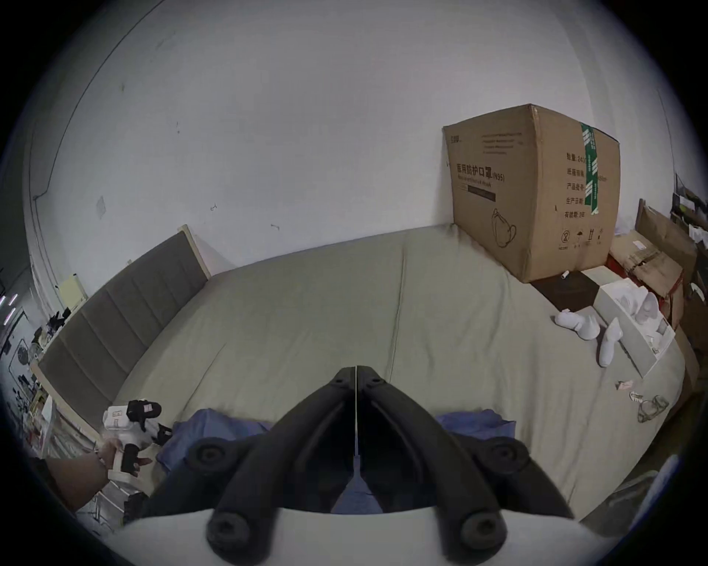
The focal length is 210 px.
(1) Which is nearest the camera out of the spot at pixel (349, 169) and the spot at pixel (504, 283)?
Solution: the spot at pixel (504, 283)
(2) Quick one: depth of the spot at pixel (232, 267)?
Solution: ~115.3 centimetres
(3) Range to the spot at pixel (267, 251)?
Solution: ~110.3 centimetres
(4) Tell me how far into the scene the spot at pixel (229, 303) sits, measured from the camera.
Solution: ~76.5 centimetres
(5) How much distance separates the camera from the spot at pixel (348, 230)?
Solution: ~103.7 centimetres
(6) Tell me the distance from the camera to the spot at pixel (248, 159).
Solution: ~83.1 centimetres
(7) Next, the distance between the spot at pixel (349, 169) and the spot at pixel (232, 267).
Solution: ~88.9 centimetres
